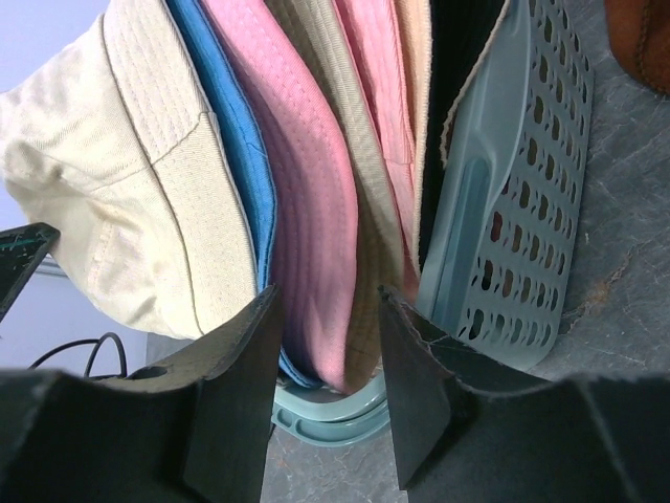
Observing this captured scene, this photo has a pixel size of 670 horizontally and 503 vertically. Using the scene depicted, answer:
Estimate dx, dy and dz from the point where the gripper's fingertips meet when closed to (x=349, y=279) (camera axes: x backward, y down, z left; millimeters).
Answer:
(-2, -7, -7)

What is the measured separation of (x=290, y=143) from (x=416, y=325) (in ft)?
0.256

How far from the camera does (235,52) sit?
140 mm

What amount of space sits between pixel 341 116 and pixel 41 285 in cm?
94.3

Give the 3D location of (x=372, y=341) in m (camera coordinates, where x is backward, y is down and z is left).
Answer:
(-0.164, 0.035, -0.015)

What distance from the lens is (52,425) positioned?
1.29 inches

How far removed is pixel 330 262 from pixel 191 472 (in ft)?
0.324

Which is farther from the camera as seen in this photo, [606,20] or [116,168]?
[606,20]

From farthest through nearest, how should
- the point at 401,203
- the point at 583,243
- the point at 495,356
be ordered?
the point at 583,243 > the point at 495,356 > the point at 401,203

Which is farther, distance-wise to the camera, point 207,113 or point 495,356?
point 495,356

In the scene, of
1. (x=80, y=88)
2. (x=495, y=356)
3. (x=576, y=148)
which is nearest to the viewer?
(x=80, y=88)

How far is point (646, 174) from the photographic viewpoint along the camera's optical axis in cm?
24.4

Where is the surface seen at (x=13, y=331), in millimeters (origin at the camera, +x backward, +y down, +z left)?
(-782, 152, 622)

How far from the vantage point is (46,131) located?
7.09 inches

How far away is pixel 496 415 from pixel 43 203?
266 mm

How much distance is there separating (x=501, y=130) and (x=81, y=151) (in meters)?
0.178

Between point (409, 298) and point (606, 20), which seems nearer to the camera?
point (409, 298)

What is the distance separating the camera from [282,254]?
6.28 inches

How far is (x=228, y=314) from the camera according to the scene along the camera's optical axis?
18.1cm

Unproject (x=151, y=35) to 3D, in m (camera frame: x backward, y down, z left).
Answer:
(-0.151, -0.081, 0.068)

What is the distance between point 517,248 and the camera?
7.71 inches

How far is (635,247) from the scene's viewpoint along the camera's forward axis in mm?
241

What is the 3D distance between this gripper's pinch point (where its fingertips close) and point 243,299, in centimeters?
4.5

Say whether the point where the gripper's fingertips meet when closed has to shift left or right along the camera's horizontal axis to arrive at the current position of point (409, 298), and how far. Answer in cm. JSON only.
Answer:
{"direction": "right", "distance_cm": 3.0}

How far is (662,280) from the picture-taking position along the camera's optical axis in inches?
8.98

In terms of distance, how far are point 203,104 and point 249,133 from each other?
22mm

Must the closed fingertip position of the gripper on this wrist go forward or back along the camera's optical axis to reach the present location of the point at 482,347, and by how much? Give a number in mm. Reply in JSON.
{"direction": "forward", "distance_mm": 37}
